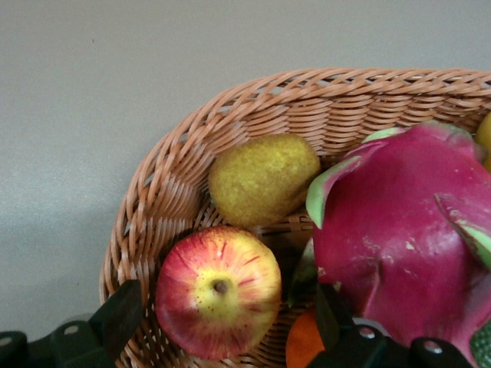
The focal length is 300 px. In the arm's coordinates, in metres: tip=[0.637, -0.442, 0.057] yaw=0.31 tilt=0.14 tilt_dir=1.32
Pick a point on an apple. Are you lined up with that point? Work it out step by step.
Apple: pixel (219, 294)
Where the gripper would land: (229, 299)
Offset right in the image ≈ -0.005 m
Offset up in the image ≈ 0.004 m
Image right, in the arm's axes = (cos(yaw), sin(yaw)) = (cos(0.31), sin(0.31)) = (0.952, 0.305)
Image up, in the arm's axes = (-sin(yaw), cos(yaw)) = (-0.305, 0.952)
Move = offset right * image right + offset up * image up = -0.005 * (0.952, 0.305) + 0.004 * (-0.305, 0.952) = (-0.006, 0.002) m
Goal = tip + move = (0.637, -0.442) + (-0.006, 0.002) = (0.631, -0.440) m
Length of the move = sqrt((-0.006)^2 + 0.002^2) = 0.006 m
Lined up (within 0.02 m)? 0.006 < 0.02, so yes
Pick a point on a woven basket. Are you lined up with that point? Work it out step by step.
Woven basket: pixel (333, 107)
Where the gripper would land: (229, 299)
Offset right in the image ≈ 0.066 m
Offset up in the image ≈ 0.110 m
Image right, in the arm's axes = (cos(yaw), sin(yaw)) = (cos(0.31), sin(0.31)) = (0.952, 0.305)
Image up, in the arm's axes = (-sin(yaw), cos(yaw)) = (-0.305, 0.952)
Move = offset right * image right + offset up * image up = 0.066 * (0.952, 0.305) + 0.110 * (-0.305, 0.952) = (0.029, 0.125) m
Goal = tip + move = (0.637, -0.442) + (0.029, 0.125) = (0.666, -0.317) m
Length of the move = sqrt(0.029^2 + 0.125^2) = 0.128 m
Lined up (within 0.02 m)? 0.128 >= 0.02, so no
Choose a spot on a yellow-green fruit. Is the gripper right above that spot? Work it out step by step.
Yellow-green fruit: pixel (259, 179)
Where the gripper would land: (229, 299)
Offset right in the image ≈ 0.018 m
Offset up in the image ≈ 0.066 m
Image right, in the arm's axes = (cos(yaw), sin(yaw)) = (cos(0.31), sin(0.31)) = (0.952, 0.305)
Image up, in the arm's axes = (-sin(yaw), cos(yaw)) = (-0.305, 0.952)
Move = offset right * image right + offset up * image up = 0.018 * (0.952, 0.305) + 0.066 * (-0.305, 0.952) = (-0.003, 0.068) m
Goal = tip + move = (0.637, -0.442) + (-0.003, 0.068) = (0.634, -0.374) m
Length of the move = sqrt((-0.003)^2 + 0.068^2) = 0.068 m
Lined up (within 0.02 m)? 0.068 >= 0.02, so no
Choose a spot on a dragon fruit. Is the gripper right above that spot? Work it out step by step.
Dragon fruit: pixel (400, 212)
Where the gripper would land: (229, 299)
Offset right in the image ≈ 0.074 m
Offset up in the image ≈ 0.049 m
Image right, in the arm's axes = (cos(yaw), sin(yaw)) = (cos(0.31), sin(0.31)) = (0.952, 0.305)
Image up, in the arm's axes = (-sin(yaw), cos(yaw)) = (-0.305, 0.952)
Move = offset right * image right + offset up * image up = 0.074 * (0.952, 0.305) + 0.049 * (-0.305, 0.952) = (0.056, 0.069) m
Goal = tip + move = (0.637, -0.442) + (0.056, 0.069) = (0.693, -0.373) m
Length of the move = sqrt(0.056^2 + 0.069^2) = 0.089 m
Lined up (within 0.02 m)? 0.089 >= 0.02, so no
